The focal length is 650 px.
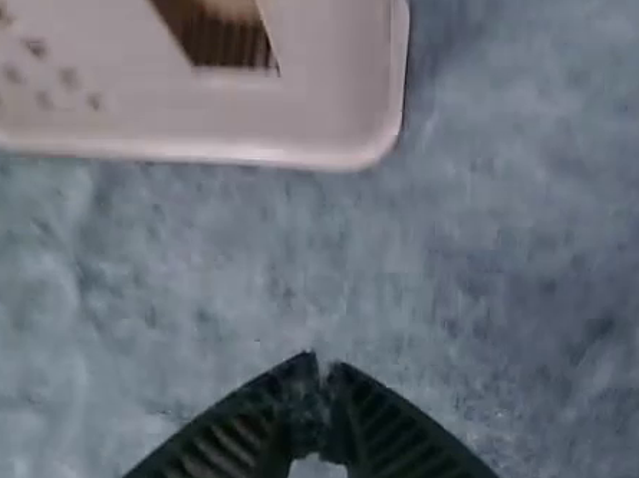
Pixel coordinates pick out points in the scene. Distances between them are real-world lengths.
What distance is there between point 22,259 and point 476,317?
14.4 centimetres

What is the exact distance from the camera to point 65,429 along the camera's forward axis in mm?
199

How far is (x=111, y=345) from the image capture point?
0.202 meters

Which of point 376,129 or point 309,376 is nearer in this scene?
point 309,376

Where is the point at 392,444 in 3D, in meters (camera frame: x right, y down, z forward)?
(0.012, 0.034, 0.107)

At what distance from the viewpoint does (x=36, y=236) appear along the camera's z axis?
21.4 cm

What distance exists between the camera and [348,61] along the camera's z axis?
0.506 ft

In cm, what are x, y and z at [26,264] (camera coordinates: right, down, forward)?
(-9.3, 0.8, 21.2)

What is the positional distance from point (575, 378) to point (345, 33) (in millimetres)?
114

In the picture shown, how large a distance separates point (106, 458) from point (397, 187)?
0.120m

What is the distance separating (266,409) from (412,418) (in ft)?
0.086

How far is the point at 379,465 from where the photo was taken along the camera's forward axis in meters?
0.101

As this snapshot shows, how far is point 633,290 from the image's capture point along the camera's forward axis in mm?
185

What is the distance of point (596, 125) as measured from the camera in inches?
7.77

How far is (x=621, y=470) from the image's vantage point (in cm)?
17.4

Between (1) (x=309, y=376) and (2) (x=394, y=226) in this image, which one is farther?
(2) (x=394, y=226)

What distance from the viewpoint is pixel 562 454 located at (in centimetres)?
17.7

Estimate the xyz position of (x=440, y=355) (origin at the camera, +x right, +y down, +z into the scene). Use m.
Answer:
(0.035, 0.034, 0.188)

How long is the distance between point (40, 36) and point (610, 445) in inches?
7.03

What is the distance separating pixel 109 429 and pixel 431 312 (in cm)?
10.3
